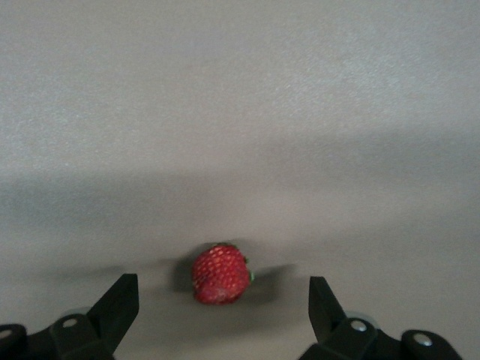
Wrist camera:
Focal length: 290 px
Tell me whether the red strawberry at column 222, row 277 is above or below the gripper axis in the wrist view, and how far. Answer in centimetres. -> 2 cm up
